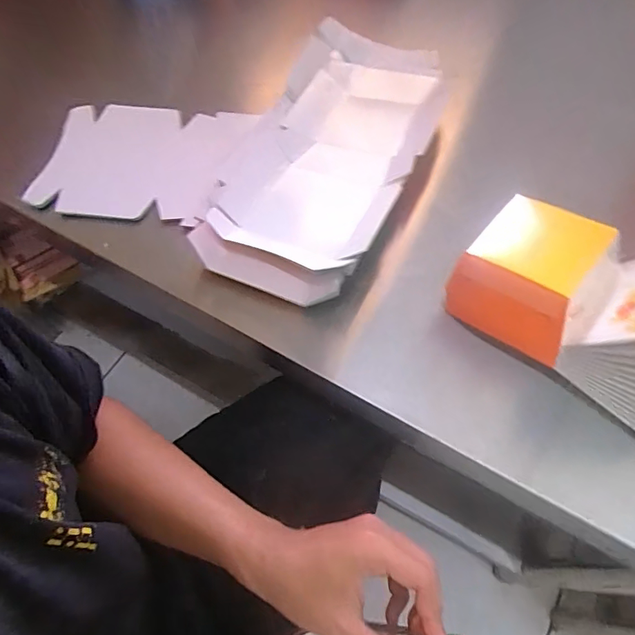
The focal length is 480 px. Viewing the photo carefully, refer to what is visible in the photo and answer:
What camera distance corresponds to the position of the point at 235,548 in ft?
1.170

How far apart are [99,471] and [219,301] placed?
0.189 metres

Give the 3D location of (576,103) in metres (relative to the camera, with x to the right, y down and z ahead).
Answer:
(0.558, -0.462, 1.024)

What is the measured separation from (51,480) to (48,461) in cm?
1.1

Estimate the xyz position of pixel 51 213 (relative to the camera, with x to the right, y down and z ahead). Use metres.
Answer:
(-0.292, -0.114, 0.522)

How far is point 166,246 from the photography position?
0.500 m

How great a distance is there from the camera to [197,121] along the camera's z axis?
58.7 cm

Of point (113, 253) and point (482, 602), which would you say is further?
point (482, 602)

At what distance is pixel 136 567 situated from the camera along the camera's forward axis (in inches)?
14.79

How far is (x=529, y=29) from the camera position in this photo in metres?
0.932

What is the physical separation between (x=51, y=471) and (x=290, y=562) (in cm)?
17.1

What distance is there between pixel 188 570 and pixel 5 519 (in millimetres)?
269

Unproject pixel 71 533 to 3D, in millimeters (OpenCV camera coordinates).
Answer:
(-140, 124, 271)

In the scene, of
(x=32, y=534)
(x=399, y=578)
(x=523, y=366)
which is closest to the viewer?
(x=32, y=534)

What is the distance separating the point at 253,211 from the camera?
0.517 metres

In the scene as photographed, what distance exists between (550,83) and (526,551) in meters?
0.935

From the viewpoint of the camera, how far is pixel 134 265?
49.5 centimetres

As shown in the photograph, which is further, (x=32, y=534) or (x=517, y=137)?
(x=517, y=137)

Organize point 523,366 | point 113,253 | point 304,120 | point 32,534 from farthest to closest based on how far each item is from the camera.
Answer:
1. point 304,120
2. point 113,253
3. point 523,366
4. point 32,534

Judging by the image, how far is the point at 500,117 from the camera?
3.527ft

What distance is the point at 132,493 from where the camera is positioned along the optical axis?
0.397 m

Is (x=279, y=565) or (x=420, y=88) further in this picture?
(x=420, y=88)

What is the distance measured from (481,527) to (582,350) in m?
0.653
